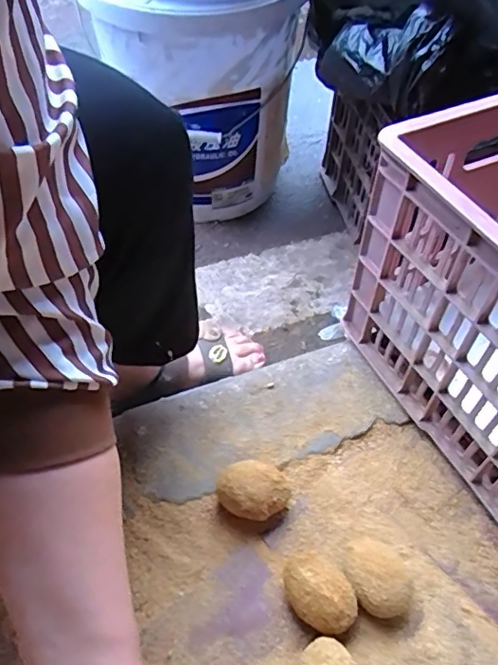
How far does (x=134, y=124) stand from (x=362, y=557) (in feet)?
1.21

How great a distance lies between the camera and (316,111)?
1035mm

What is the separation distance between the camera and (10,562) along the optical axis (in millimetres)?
280

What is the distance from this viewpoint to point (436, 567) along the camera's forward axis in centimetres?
46.8

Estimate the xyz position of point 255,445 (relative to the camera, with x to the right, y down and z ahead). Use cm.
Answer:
(0.6, 11.4, 53.4)

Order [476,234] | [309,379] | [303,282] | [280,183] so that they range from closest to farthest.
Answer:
[476,234] < [309,379] < [303,282] < [280,183]

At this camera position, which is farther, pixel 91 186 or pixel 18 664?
pixel 18 664

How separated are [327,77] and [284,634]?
0.61 m

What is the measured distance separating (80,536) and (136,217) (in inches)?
7.51

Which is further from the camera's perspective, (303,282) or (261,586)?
(303,282)

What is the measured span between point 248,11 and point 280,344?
0.42 m

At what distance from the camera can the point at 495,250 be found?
1.218 ft

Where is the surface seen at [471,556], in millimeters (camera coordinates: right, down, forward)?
(198, 200, 474)

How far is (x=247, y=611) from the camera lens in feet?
1.48

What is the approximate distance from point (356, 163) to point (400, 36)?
0.26m

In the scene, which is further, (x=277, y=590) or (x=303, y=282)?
(x=303, y=282)

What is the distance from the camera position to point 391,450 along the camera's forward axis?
0.54m

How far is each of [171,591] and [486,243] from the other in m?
0.38

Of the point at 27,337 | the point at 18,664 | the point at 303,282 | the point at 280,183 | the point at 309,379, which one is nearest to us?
the point at 27,337

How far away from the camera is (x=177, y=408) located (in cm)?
56.8

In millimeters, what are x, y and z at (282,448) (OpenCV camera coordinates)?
(34, 116, 534)

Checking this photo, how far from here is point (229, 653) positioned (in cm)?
43.1

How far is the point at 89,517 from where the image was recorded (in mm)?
284
